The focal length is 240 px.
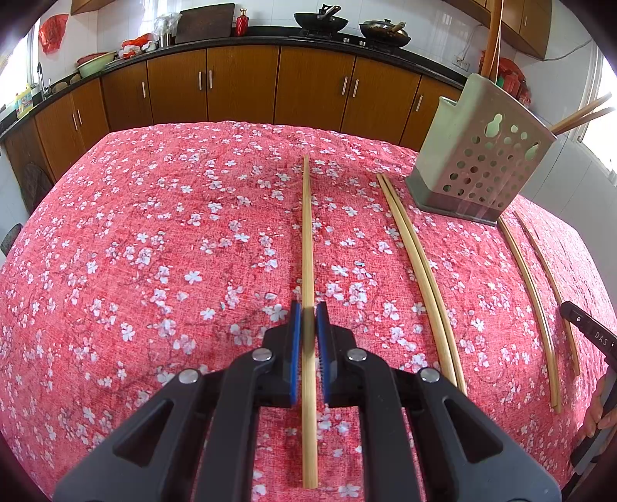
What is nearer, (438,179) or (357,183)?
(438,179)

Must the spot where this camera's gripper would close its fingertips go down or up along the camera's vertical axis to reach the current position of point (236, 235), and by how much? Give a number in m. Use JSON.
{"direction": "up", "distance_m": 0.046}

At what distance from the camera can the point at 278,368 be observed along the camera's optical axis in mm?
68

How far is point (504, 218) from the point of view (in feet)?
0.806

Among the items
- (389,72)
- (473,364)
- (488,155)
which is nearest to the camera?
(473,364)

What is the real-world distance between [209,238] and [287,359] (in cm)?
11.2

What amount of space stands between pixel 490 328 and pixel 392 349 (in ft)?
0.309

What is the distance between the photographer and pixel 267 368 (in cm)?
6.7

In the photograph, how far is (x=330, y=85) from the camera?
1006 millimetres

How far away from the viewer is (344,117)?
1.155 m

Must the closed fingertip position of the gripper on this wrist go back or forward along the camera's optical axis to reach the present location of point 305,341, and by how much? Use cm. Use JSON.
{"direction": "back", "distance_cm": 1.9}

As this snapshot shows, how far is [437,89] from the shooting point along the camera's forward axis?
95.6 cm

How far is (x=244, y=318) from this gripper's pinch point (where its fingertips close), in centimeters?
3.5

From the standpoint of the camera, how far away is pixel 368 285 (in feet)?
0.488

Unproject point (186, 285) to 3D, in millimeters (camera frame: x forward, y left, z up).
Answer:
(130, 74, -20)

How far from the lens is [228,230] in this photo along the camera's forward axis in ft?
0.531

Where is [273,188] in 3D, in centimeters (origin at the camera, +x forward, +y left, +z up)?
(19.8, 2.9, 5.5)

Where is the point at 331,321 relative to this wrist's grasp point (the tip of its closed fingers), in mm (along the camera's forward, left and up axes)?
(-1, -14, -4)

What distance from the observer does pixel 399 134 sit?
4.018ft

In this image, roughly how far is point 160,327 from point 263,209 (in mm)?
113

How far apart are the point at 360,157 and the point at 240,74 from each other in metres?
1.115

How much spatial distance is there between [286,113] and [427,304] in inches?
50.33

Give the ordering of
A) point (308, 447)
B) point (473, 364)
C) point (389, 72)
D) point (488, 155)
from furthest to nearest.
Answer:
1. point (389, 72)
2. point (488, 155)
3. point (473, 364)
4. point (308, 447)

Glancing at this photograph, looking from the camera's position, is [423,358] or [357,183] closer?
[423,358]

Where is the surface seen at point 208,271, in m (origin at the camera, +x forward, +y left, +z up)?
(0.138, 0.061, -0.012)

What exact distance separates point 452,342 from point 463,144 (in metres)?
0.155

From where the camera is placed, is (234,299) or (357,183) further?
(357,183)
